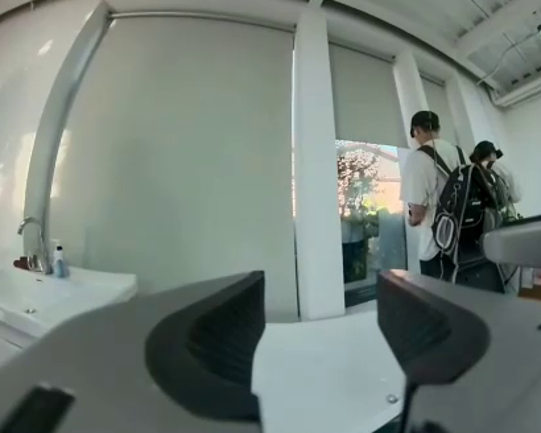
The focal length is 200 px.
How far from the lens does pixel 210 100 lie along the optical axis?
106.9 centimetres

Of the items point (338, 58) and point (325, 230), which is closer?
point (325, 230)

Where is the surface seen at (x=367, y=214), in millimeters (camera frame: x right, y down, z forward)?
(675, 4, 1297)

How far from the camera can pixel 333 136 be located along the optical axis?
1039 mm

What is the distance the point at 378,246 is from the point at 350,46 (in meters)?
1.678

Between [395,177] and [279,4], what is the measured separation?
158.5 cm

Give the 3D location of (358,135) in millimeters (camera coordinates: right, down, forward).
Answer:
(602, -565, 1215)

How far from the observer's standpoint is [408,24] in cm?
92.2

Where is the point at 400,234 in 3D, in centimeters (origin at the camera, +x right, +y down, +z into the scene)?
(100.9, 18.0, 137.2)

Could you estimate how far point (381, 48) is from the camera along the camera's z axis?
1.174 m

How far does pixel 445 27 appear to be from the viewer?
2.877 feet

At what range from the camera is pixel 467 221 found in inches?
25.58

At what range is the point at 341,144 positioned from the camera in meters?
1.203

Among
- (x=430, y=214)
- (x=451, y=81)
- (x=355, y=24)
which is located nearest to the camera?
(x=430, y=214)

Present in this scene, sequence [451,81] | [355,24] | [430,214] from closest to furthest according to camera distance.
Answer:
[430,214]
[355,24]
[451,81]

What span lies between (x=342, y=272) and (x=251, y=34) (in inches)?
66.28

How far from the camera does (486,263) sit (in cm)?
61.1

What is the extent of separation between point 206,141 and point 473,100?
2777mm

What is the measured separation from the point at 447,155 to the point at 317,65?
0.987 m

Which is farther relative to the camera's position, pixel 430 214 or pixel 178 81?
pixel 178 81

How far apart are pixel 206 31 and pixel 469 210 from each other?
75.88 inches

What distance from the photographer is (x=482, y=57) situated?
38.61 inches

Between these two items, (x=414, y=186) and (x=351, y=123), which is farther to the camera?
(x=351, y=123)
